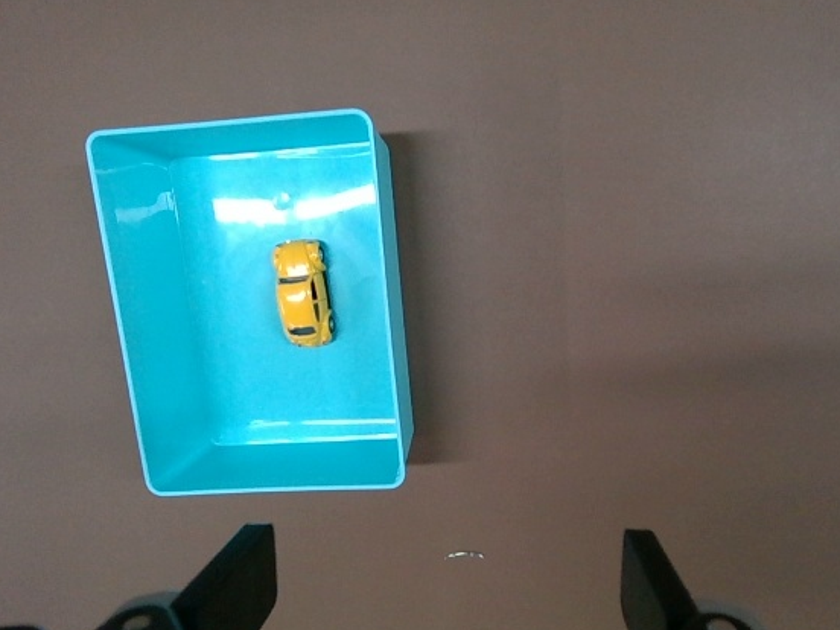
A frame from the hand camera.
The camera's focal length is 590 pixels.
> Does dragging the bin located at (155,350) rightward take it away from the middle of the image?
no
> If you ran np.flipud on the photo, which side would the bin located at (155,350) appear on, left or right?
left
